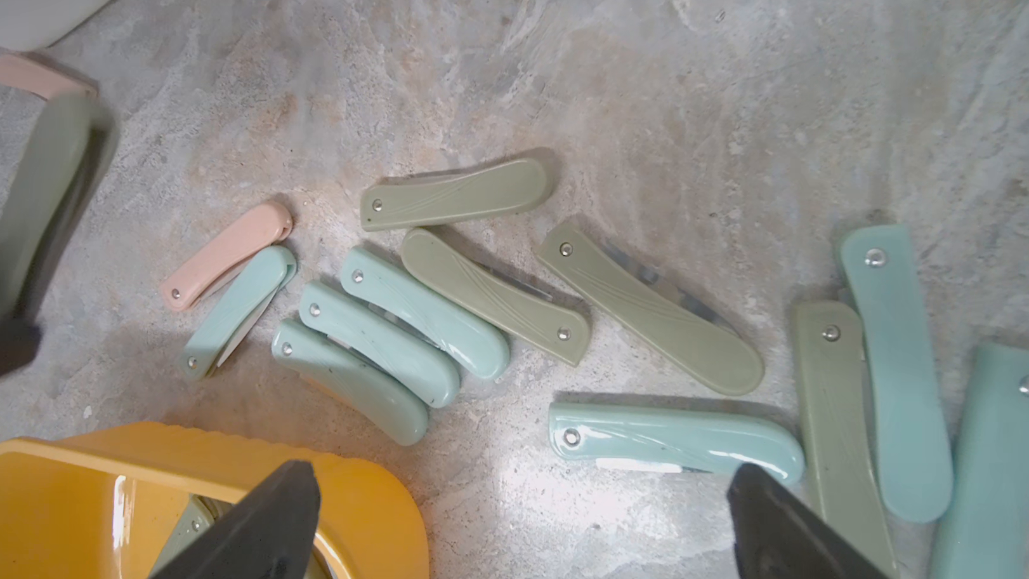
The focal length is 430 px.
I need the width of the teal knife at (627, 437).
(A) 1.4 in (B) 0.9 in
B
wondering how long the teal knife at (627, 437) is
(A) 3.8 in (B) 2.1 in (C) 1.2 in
A
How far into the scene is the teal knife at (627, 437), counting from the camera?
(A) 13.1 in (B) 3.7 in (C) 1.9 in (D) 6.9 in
D
